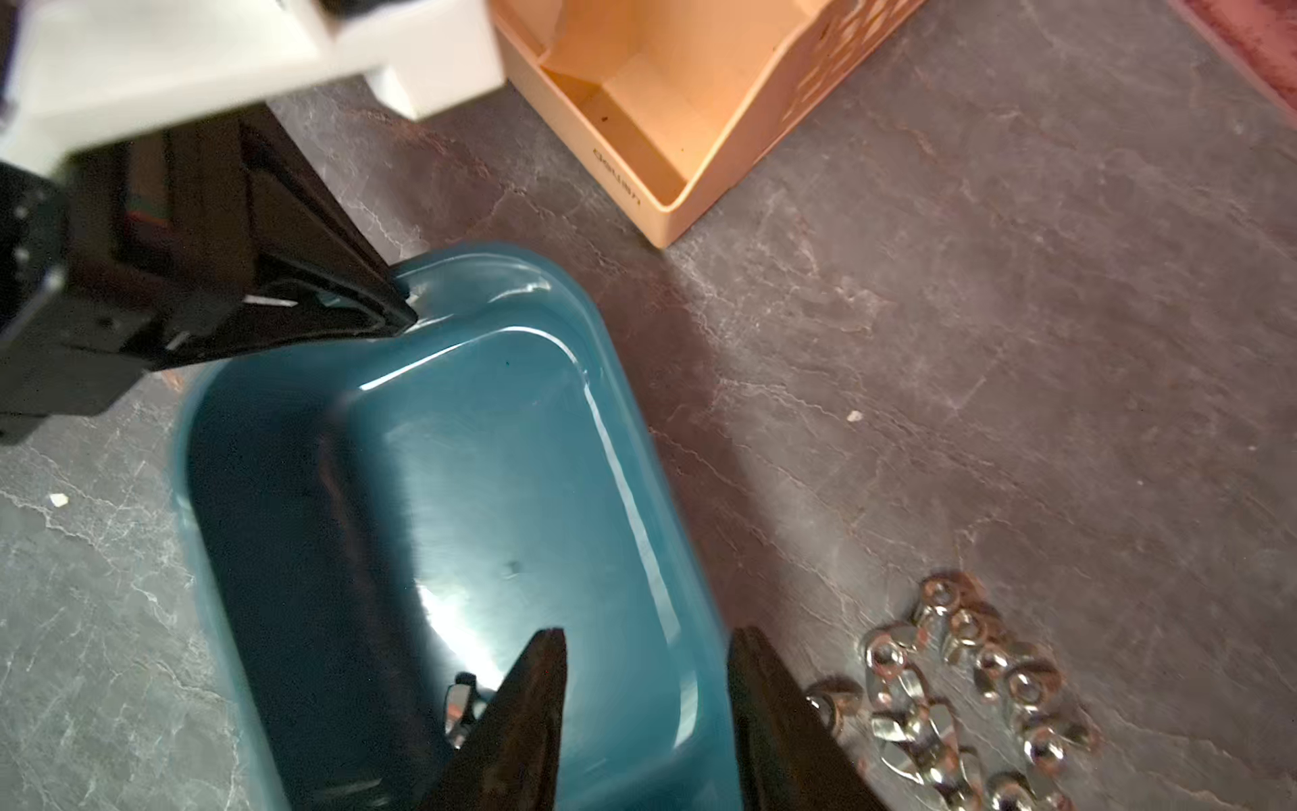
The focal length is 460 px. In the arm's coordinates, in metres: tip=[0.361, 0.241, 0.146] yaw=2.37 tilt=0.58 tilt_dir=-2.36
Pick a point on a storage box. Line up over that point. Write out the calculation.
Storage box: pixel (669, 88)
Where the gripper would land: (640, 540)
Offset right in the picture ≈ 0.014 m
Offset up in the picture ≈ 0.215 m
Picture right, in the arm's axes = (cos(yaw), sin(yaw)) = (cos(2.37), sin(2.37)) = (-0.717, 0.697)
Picture up, in the arm's axes = (-sin(yaw), cos(yaw)) = (-0.697, -0.717)
Move = offset right * picture right + offset up * picture up = 0.014 * (-0.717, 0.697) + 0.215 * (-0.697, -0.717) = (-0.160, -0.144) m
Target = tip + move = (0.361, 0.241) + (-0.160, -0.144) = (0.201, 0.097) m
Length of the move = sqrt((-0.160)^2 + (-0.144)^2) = 0.215 m
Lined up before the move (within 0.02 m)? 0.215 >= 0.02, so no
